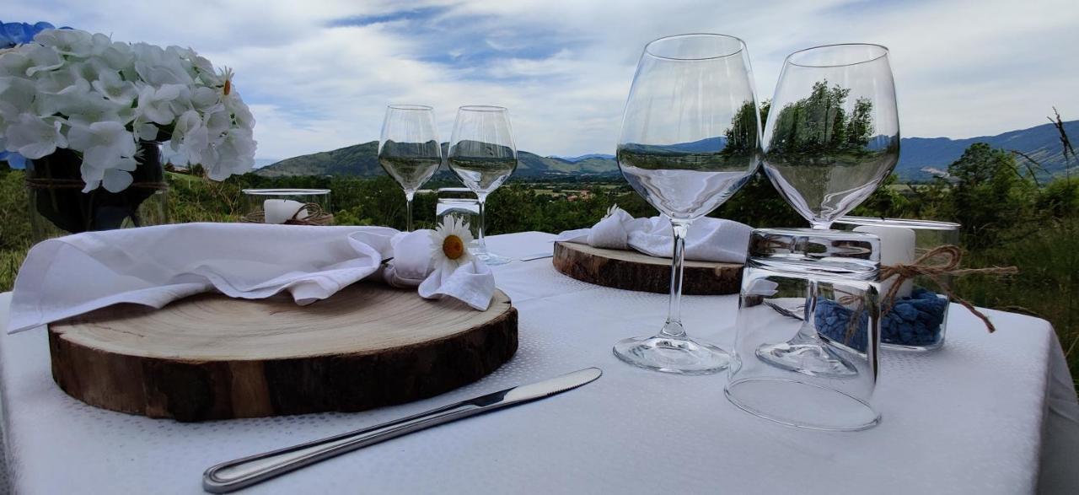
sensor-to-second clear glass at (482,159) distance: 0.865 meters
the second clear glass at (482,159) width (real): 0.093 meters
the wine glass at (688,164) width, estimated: 0.094 meters
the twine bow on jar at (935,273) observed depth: 0.477 meters
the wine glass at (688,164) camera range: 0.447 meters
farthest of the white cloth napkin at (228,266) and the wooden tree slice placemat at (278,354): the white cloth napkin
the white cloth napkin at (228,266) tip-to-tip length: 0.369 meters
